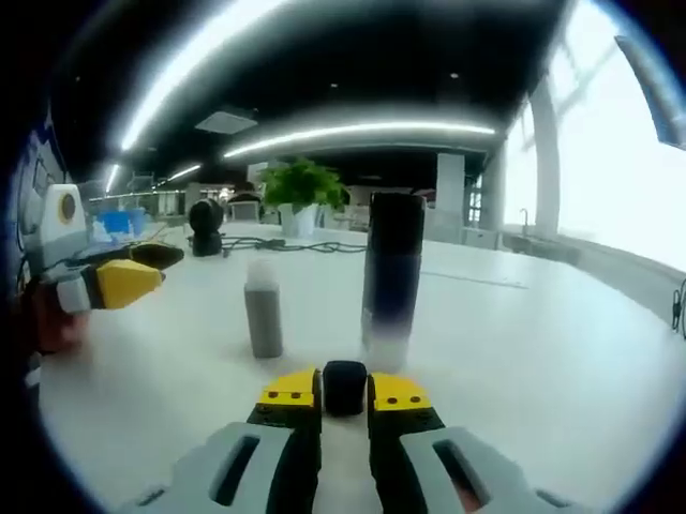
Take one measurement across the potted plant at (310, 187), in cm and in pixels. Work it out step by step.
True size ~ 26.0 cm
Edges: (278, 208), (336, 172)
Size in the image = sqrt((336 - 278)**2 + (208 - 172)**2) = 68 px
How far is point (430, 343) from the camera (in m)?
0.194
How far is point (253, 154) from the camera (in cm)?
402.5
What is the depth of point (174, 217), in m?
3.833
